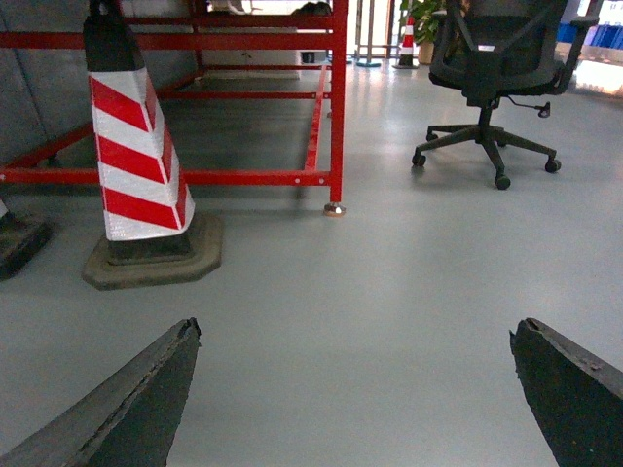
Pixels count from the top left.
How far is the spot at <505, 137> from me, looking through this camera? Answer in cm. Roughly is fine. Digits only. 184
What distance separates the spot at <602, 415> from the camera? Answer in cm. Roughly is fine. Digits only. 7
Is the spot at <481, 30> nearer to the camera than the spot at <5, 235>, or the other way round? spot at <5, 235>
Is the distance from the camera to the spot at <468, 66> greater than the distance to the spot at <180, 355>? Yes.
